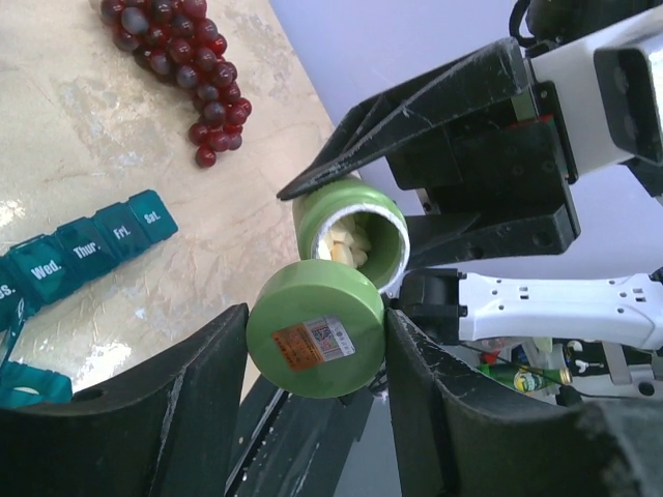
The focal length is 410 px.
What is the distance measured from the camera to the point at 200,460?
0.305 feet

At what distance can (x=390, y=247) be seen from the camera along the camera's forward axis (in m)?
0.188

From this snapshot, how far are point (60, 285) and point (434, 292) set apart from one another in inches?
13.61

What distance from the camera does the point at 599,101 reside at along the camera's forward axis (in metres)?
0.166

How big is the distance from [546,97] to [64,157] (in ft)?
1.029

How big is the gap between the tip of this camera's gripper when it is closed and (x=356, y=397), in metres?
0.384

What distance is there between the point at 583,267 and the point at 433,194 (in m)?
0.587

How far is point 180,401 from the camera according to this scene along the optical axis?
0.264ft

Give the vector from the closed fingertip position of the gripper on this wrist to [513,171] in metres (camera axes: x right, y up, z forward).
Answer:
(0.093, 0.063, 0.046)

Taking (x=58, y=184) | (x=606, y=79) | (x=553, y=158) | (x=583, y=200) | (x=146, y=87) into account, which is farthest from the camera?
(x=583, y=200)

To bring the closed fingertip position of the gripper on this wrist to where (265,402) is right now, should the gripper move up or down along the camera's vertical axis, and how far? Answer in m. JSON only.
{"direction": "down", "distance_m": 0.122}

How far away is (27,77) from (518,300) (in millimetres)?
469

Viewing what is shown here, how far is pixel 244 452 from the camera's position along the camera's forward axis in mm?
357

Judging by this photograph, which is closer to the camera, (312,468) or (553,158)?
(553,158)

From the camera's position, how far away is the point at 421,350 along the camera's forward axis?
10.2cm

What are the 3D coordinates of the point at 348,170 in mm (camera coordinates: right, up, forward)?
(5, 39, 194)

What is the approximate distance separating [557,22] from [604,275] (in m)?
0.614

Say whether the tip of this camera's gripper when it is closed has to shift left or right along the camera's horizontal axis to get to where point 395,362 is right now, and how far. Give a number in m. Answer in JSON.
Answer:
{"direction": "right", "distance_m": 0.025}

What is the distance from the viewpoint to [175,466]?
0.256 ft

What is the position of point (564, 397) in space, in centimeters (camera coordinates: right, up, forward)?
(39.2, -25.2, 69.4)

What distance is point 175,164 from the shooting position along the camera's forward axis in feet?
1.223

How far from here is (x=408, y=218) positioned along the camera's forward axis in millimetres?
253

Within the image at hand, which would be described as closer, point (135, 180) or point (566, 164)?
point (566, 164)

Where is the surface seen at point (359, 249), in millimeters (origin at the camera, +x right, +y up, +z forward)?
(11, 1, 197)

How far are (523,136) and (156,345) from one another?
0.289 metres

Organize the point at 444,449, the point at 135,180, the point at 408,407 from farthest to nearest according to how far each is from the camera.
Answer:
the point at 135,180 > the point at 408,407 > the point at 444,449
